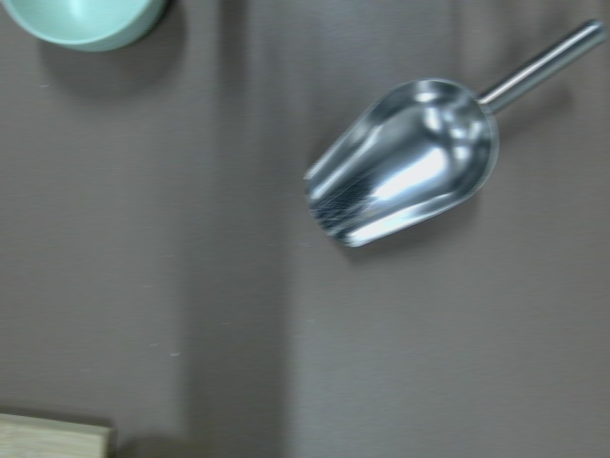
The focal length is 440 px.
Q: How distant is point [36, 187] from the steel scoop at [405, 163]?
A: 31.6 cm
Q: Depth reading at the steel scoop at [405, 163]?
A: 33.3 cm
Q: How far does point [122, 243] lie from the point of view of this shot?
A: 37.7 cm
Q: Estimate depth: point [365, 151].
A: 33.6 cm
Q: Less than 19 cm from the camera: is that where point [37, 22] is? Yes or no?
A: No
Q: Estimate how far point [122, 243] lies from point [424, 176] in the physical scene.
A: 25.5 cm
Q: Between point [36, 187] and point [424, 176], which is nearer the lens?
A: Point [424, 176]
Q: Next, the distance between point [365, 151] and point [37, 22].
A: 28.0 cm
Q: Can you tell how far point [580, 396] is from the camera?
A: 34.2 cm
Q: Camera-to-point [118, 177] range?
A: 37.9 cm
